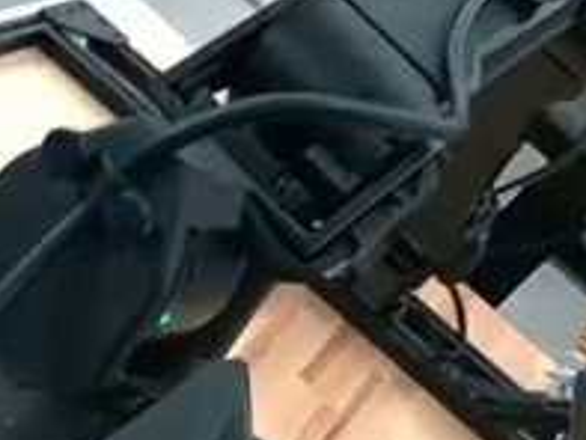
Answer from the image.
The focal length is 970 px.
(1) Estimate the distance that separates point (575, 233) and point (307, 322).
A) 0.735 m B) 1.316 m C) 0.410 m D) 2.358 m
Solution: C)
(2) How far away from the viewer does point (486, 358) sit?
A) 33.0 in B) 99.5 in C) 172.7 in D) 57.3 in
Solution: A)
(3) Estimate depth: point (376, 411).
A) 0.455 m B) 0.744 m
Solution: B)
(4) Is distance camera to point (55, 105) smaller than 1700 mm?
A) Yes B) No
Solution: A)
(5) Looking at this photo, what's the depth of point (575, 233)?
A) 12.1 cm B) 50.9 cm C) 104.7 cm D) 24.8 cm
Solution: C)
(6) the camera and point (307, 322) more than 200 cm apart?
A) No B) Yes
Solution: A)
